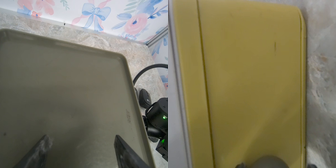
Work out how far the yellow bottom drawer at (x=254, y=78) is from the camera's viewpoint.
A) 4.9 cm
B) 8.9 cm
B)
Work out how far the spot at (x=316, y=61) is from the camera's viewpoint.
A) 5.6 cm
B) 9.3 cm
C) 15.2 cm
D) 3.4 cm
B)
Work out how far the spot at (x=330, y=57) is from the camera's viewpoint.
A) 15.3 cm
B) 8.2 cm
B)
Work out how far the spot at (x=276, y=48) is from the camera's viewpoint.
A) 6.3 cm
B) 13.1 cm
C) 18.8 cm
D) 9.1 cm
D)
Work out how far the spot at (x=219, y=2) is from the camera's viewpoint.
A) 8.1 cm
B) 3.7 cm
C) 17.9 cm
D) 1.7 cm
A)
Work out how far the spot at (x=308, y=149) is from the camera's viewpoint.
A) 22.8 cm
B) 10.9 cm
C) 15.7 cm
B)
